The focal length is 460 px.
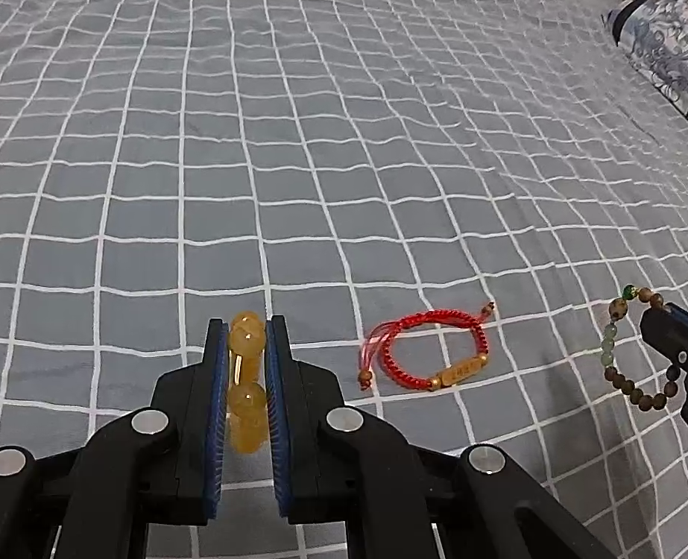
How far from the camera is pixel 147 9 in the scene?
457 mm

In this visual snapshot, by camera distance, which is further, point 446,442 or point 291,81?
point 291,81

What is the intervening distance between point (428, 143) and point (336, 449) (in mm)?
358

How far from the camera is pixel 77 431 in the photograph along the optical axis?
0.182 metres

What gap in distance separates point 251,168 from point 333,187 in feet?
0.199

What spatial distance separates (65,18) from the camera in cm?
41.0

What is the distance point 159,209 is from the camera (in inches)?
10.68

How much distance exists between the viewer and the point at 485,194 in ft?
1.191

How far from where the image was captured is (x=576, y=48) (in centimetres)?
70.7

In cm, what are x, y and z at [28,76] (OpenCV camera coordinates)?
(-30.1, -19.7, 33.7)

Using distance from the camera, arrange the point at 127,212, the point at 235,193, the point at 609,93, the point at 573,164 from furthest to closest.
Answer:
the point at 609,93 → the point at 573,164 → the point at 235,193 → the point at 127,212

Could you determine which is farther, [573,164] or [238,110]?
[573,164]

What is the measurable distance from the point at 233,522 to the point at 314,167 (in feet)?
0.816

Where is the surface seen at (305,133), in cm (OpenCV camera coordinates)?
(-2.9, -11.9, 36.2)

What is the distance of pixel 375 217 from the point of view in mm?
316

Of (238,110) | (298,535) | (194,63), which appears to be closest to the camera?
(298,535)

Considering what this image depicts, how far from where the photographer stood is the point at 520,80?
551 mm

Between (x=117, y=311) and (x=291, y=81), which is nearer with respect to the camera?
(x=117, y=311)

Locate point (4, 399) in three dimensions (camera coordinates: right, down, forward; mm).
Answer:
(-161, 66, 175)

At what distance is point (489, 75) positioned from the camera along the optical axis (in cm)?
53.4

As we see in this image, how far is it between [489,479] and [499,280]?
0.261 m

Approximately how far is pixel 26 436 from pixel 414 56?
547mm

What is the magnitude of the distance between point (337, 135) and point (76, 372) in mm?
272
